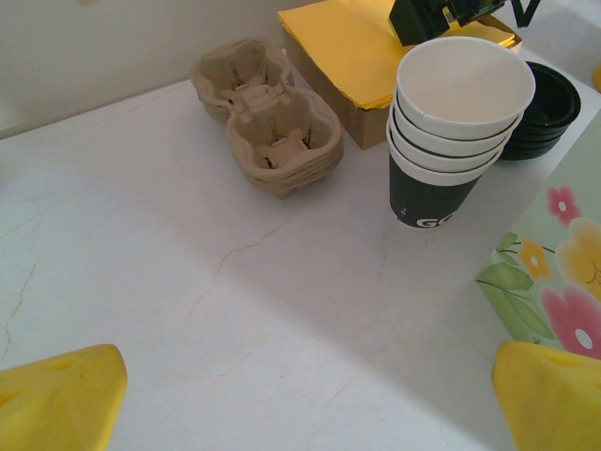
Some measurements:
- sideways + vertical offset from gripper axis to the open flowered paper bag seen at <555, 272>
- It's 15.4 centimetres to the right and 5.2 centimetres down.
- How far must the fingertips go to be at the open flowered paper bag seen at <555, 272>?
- 20.3 centimetres away.
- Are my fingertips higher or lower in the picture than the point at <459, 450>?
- In the picture, the fingertips appear higher than the point at <459, 450>.
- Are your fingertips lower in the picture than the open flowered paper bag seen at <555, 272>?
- Yes.
